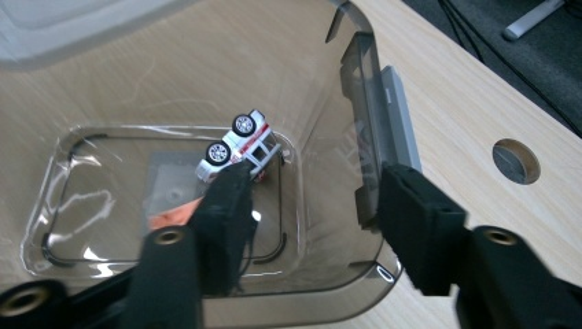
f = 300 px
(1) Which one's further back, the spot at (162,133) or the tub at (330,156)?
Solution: spot at (162,133)
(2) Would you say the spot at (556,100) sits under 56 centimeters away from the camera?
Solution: no
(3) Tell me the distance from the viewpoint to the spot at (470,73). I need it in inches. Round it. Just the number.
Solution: 13
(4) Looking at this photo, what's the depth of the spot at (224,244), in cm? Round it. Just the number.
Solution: 7
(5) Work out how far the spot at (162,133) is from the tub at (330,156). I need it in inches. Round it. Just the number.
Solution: 6
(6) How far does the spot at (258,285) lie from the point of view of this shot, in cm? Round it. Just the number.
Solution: 22
